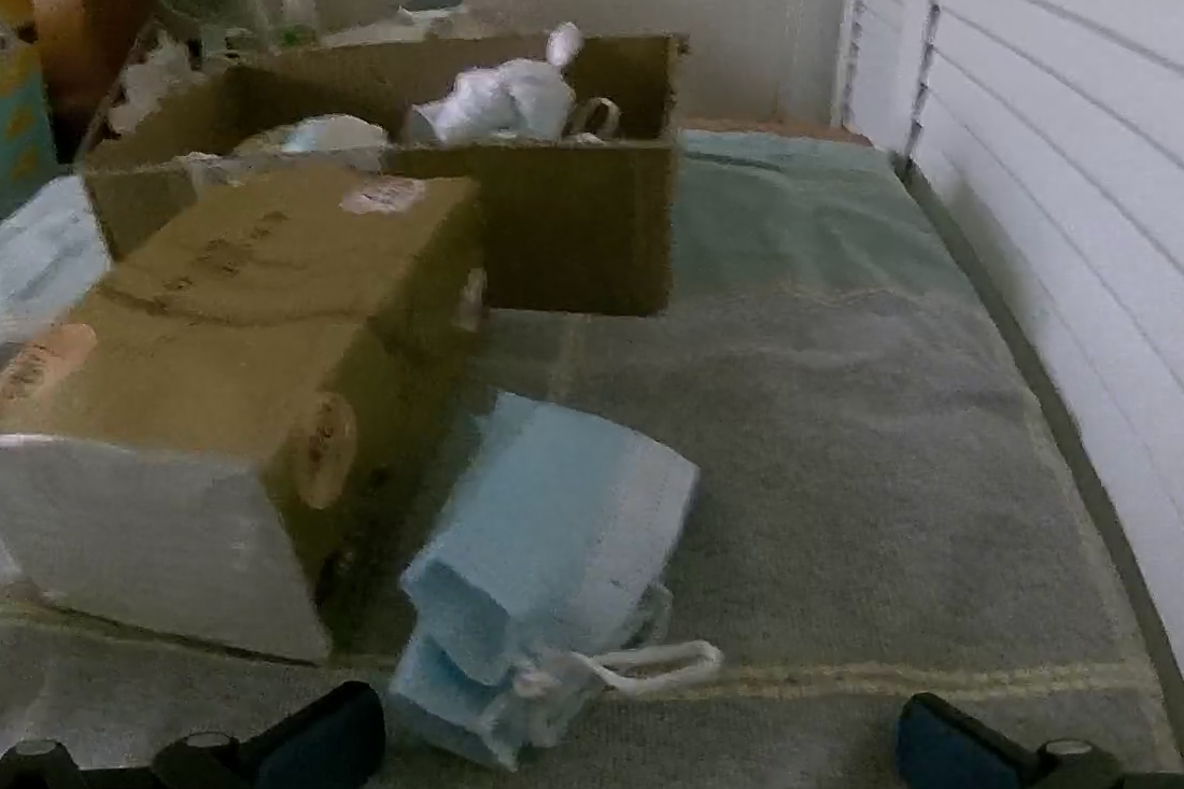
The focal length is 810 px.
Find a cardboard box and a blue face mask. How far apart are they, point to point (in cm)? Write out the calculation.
Cardboard box: at (183, 459), depth: about 12.5 cm
Blue face mask: at (541, 605), depth: about 13.5 cm
Offset across the image: about 6.8 cm
Depth offset = 13.5 - 12.5 = 1.0 cm
Straight-line distance = sqrt(offset across the image^2 + depth offset^2) = sqrt(6.8^2 + 1.0^2) = 6.9 cm
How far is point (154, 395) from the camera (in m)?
0.135
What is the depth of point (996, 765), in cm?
9.9
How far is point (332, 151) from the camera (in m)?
0.226
